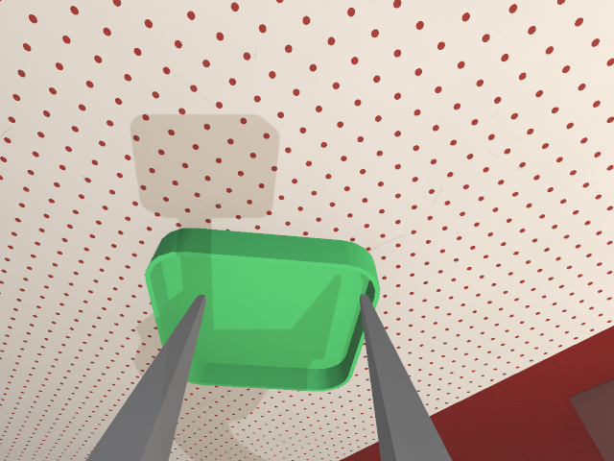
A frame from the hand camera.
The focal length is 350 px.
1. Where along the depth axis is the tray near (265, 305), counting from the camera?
Around 8.3 inches.
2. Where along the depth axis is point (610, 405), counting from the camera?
Around 54.8 inches.
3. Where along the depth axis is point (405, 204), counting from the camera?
Around 6.7 inches.
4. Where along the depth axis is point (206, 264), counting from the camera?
Around 7.5 inches.
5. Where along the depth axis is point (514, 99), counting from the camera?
Around 5.5 inches.
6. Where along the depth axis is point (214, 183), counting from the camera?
Around 6.4 inches.
